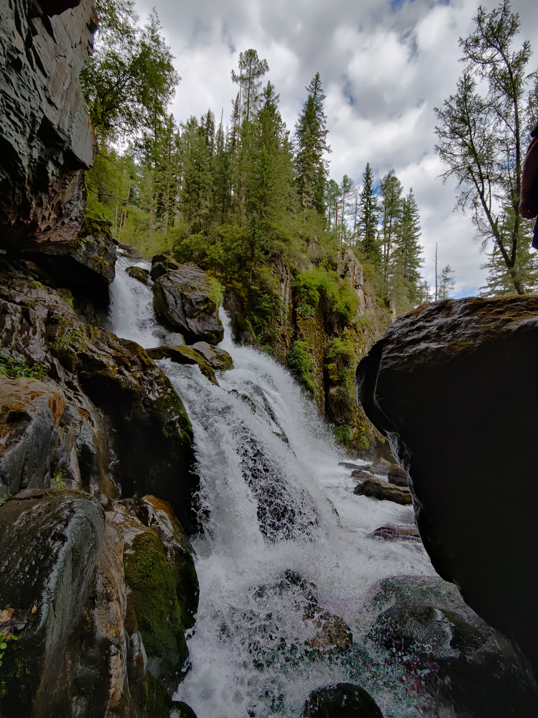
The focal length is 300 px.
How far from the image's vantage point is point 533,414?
2248mm

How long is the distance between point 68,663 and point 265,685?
7.73 ft

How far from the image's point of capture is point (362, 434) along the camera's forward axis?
14812 millimetres

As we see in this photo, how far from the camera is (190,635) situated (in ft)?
12.6

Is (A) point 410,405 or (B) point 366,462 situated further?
(B) point 366,462

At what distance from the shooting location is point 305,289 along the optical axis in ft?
55.5

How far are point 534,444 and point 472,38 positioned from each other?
14133 millimetres

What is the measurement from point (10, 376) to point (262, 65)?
35908mm

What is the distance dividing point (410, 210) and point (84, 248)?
1194 inches

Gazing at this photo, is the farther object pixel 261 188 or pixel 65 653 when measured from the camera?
pixel 261 188

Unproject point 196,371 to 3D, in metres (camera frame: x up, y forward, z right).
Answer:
(-0.36, 8.48, -2.07)

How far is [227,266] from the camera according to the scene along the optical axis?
1586 cm

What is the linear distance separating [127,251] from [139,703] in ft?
79.9

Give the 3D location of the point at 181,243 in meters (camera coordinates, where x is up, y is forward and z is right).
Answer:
(6.48, 16.73, -4.89)

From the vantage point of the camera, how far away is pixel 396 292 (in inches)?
969

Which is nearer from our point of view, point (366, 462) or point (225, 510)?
point (225, 510)

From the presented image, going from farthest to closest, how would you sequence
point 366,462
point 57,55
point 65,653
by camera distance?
point 366,462 → point 57,55 → point 65,653

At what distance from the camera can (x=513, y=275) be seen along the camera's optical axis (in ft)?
30.6

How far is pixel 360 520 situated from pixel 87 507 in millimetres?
6662

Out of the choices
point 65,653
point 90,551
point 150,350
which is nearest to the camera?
point 65,653

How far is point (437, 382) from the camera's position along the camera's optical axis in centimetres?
265

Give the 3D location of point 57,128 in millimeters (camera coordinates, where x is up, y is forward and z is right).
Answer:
(4161, 5395, -3830)

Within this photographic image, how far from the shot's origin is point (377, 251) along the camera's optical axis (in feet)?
87.8
